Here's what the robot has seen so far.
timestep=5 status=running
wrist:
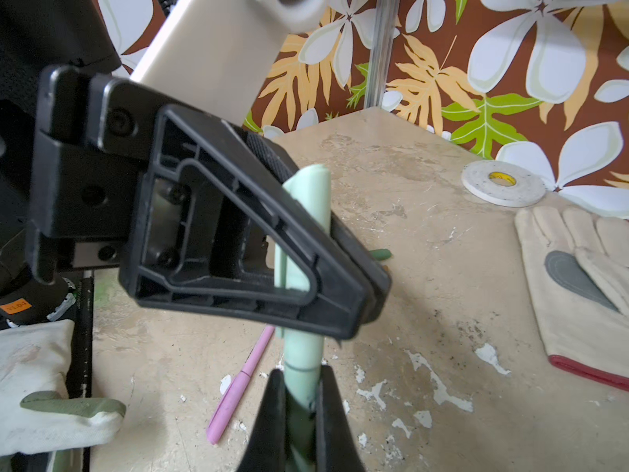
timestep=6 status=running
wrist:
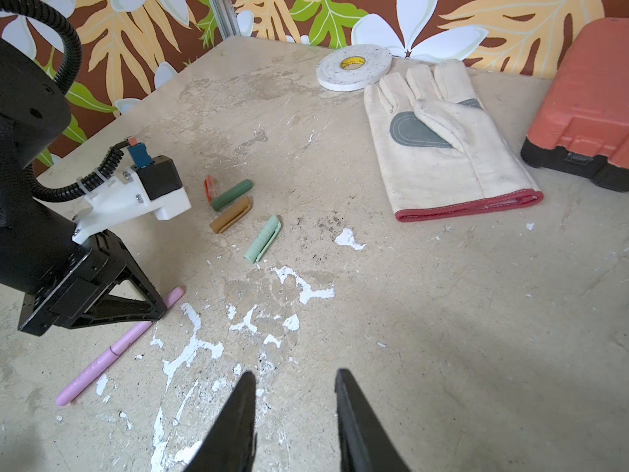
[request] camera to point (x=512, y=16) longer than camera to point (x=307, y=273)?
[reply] Yes.
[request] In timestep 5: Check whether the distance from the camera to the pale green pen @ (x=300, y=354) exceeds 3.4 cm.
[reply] Yes.
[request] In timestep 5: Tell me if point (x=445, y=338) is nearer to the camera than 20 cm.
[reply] No.
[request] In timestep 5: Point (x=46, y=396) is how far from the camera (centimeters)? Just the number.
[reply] 19.9
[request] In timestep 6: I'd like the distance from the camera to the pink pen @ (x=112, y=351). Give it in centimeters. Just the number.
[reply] 24.1
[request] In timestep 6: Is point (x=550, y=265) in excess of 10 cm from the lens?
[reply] Yes.
